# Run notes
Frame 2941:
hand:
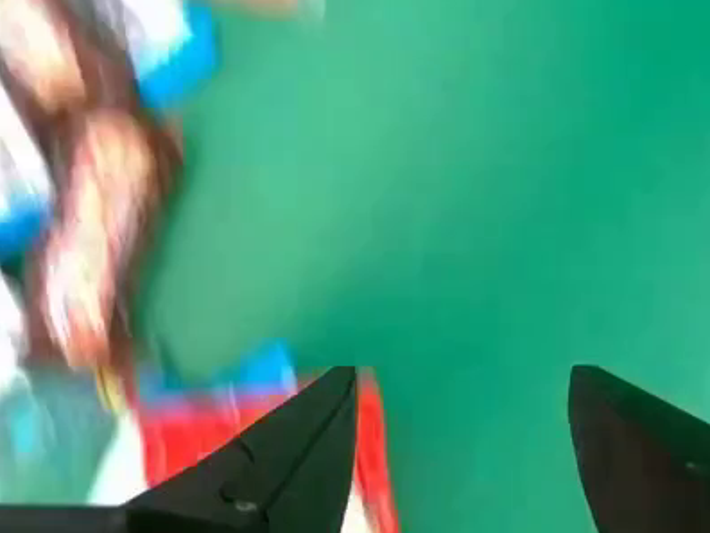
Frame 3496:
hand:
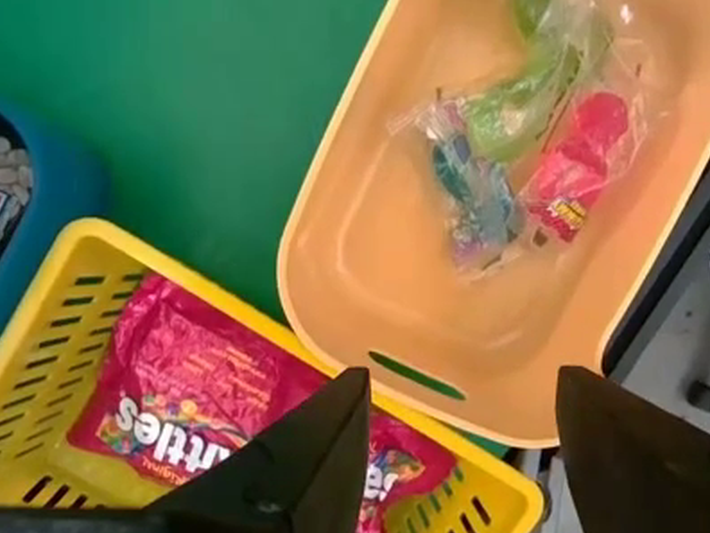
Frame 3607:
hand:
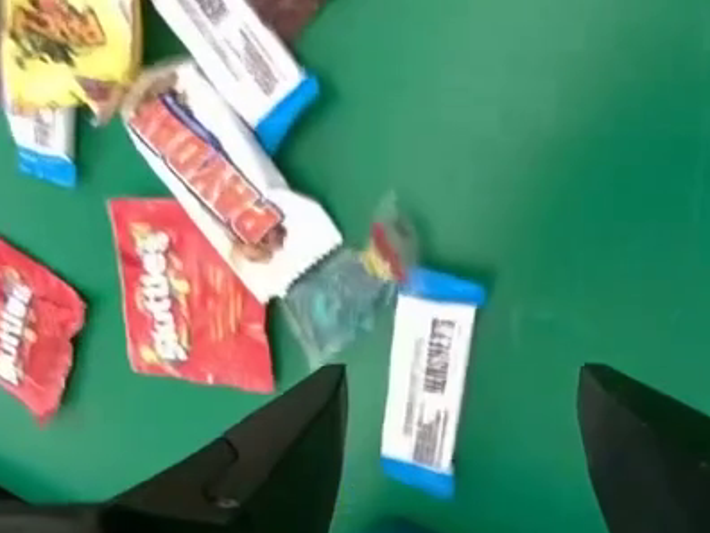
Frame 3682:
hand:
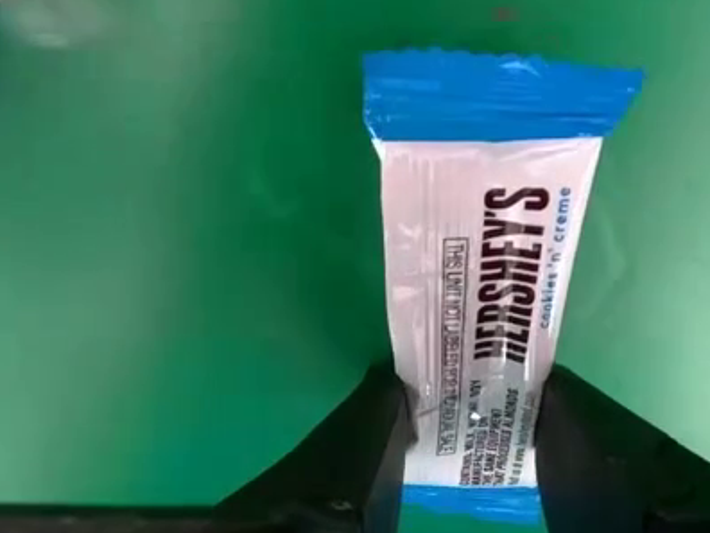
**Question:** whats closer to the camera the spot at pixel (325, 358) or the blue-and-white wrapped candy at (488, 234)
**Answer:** The blue-and-white wrapped candy at (488, 234).

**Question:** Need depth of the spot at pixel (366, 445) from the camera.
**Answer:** 0.071 m.

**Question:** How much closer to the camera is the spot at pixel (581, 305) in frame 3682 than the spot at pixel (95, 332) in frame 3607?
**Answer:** 0.190 m.

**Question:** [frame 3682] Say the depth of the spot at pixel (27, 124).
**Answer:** 0.080 m.

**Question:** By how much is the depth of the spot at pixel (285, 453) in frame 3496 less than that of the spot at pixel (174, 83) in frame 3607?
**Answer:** 0.160 m.

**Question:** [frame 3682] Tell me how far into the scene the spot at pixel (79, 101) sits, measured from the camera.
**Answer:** 0.078 m.

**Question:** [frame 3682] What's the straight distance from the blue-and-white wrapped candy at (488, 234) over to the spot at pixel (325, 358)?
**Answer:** 0.039 m.

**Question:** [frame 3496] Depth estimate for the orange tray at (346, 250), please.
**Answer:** 0.210 m.

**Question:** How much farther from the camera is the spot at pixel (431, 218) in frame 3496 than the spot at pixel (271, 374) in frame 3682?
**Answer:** 0.101 m.

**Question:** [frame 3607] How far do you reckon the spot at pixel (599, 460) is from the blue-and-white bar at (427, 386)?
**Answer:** 0.136 m.

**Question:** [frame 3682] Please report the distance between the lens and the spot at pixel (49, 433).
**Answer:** 0.111 m.

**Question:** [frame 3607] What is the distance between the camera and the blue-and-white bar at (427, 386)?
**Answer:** 0.226 m.

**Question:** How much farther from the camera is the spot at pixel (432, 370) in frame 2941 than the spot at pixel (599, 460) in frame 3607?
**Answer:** 0.131 m.

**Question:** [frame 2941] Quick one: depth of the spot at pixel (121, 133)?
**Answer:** 0.202 m.

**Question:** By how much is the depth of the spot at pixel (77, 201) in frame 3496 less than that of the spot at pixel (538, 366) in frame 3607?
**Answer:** 0.047 m.

